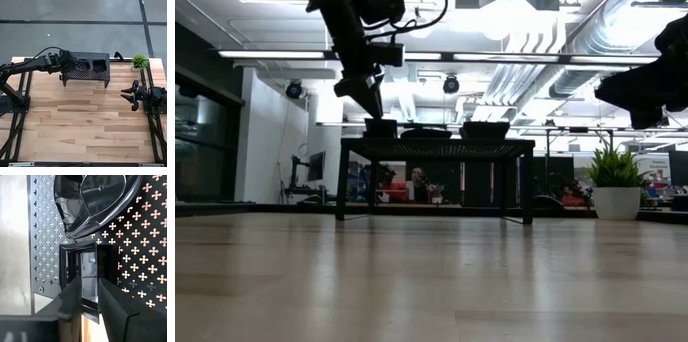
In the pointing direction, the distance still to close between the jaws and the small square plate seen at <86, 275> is 40 mm.
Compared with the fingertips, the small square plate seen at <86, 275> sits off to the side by 2 mm to the left.
